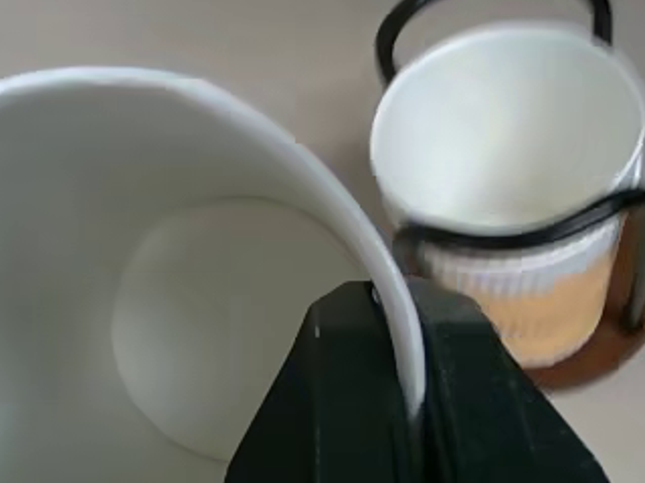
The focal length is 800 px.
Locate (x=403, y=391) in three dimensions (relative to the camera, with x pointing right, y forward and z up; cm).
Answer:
(0.7, 6.9, -1.3)

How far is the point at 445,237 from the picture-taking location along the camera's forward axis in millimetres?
213

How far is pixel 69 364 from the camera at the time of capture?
0.425 feet

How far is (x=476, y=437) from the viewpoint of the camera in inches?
2.51

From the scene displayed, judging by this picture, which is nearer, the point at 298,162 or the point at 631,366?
the point at 298,162

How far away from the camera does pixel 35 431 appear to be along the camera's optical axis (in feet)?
0.387

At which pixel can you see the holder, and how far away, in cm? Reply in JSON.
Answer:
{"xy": [639, 285], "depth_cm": 27.5}

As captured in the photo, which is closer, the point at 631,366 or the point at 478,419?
the point at 478,419

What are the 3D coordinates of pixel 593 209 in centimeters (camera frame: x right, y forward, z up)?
(6.9, 20.5, 0.8)

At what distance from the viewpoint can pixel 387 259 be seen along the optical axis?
73 millimetres

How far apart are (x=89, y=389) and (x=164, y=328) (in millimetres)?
16

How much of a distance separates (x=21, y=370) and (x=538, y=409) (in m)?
0.081

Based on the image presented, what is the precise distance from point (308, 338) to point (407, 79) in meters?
0.184

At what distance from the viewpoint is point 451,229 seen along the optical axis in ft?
0.696

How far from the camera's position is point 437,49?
246 millimetres

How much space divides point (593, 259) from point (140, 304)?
136mm

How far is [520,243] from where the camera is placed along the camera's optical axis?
8.04 inches
